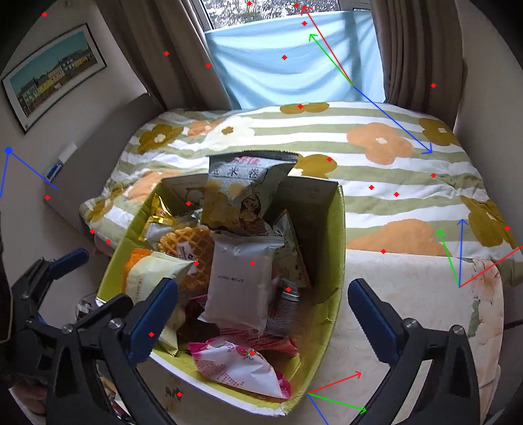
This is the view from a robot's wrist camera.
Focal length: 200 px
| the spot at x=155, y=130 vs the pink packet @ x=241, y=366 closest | the pink packet @ x=241, y=366 |
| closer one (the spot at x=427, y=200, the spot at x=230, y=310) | the spot at x=230, y=310 |
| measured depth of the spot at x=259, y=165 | 203 millimeters |
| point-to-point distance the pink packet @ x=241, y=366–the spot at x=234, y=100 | 1621 millimeters |
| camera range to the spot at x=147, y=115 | 1206 millimeters |
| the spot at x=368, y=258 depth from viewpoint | 286 millimeters |
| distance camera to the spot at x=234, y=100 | 1346 millimeters |
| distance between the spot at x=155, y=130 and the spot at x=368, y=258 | 1383 millimeters |
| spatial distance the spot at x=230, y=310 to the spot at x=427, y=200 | 658 millimeters |
